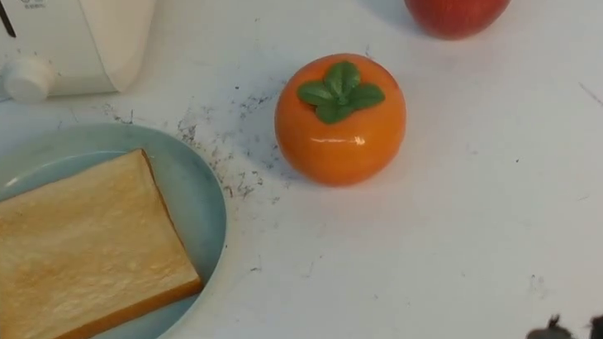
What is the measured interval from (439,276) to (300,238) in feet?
0.285

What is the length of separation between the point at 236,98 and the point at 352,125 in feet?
0.429

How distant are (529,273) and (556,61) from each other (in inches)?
7.07

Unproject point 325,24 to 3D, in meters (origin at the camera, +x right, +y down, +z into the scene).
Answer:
(0.019, -0.113, 0.590)

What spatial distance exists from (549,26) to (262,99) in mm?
219

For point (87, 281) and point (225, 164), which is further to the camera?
point (225, 164)

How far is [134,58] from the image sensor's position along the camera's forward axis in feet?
1.741

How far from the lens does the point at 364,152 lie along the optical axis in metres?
0.447

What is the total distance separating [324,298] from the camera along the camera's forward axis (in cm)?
43.3

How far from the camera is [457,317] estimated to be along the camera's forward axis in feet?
1.370

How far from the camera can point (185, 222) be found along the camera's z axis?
472 mm

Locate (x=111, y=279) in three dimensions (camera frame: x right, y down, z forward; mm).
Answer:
(-107, 62, 419)

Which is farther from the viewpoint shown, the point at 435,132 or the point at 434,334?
the point at 435,132

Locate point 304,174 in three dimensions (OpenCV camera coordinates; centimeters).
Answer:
(0.2, 0.3, 46.5)

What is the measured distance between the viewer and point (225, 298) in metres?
0.439

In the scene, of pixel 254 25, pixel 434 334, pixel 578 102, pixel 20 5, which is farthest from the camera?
pixel 254 25

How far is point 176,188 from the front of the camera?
490 millimetres

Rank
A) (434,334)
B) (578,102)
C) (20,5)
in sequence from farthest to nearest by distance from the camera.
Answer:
(578,102) > (20,5) > (434,334)

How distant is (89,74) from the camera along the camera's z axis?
1.694 ft

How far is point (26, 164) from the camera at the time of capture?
511mm

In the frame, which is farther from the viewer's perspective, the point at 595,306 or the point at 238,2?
the point at 238,2

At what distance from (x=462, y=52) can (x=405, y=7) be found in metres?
0.066

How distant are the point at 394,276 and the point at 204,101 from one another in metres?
0.200
